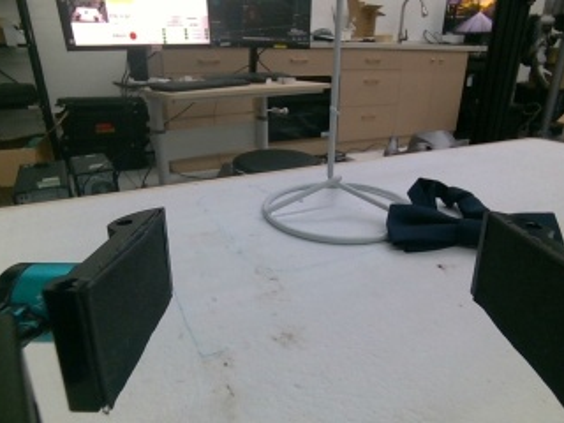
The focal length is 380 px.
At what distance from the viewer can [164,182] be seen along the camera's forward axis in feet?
6.00

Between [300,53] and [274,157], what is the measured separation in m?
1.54

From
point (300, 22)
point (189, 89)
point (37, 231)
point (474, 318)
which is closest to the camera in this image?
point (474, 318)

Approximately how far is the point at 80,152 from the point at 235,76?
1342mm

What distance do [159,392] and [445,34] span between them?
153.10 inches

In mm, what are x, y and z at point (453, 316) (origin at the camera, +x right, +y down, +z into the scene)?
(95, 58, 211)

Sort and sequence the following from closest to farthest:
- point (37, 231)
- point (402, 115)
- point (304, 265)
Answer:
1. point (304, 265)
2. point (37, 231)
3. point (402, 115)

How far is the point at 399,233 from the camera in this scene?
285mm

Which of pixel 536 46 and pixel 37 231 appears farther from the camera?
pixel 536 46

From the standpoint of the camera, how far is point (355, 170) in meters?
0.47

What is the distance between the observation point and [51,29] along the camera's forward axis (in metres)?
2.51

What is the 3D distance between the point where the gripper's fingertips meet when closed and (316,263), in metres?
0.15

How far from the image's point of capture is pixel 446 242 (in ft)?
0.92

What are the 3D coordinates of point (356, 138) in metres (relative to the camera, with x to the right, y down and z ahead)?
(0.604, -0.589, 3.080)

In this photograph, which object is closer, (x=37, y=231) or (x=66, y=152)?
(x=37, y=231)

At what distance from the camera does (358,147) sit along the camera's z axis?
3.11 m

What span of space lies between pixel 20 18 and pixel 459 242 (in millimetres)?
2933

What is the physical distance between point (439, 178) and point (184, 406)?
380mm

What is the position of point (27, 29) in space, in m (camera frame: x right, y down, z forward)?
(-1.556, -1.116, 2.328)

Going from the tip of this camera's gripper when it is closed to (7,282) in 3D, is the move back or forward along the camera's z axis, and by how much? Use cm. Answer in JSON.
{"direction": "back", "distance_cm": 3.8}

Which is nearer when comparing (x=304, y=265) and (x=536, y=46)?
(x=304, y=265)

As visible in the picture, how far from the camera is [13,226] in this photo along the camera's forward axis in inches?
12.51

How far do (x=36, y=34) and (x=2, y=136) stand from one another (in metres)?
0.70

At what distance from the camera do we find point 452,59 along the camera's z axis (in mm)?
3190

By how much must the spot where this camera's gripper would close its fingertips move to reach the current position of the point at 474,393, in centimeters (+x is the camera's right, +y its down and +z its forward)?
(7.3, 7.1, 4.9)

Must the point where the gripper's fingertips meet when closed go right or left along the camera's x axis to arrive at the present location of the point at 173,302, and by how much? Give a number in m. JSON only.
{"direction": "left", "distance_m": 0.073}

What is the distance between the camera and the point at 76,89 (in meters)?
2.67
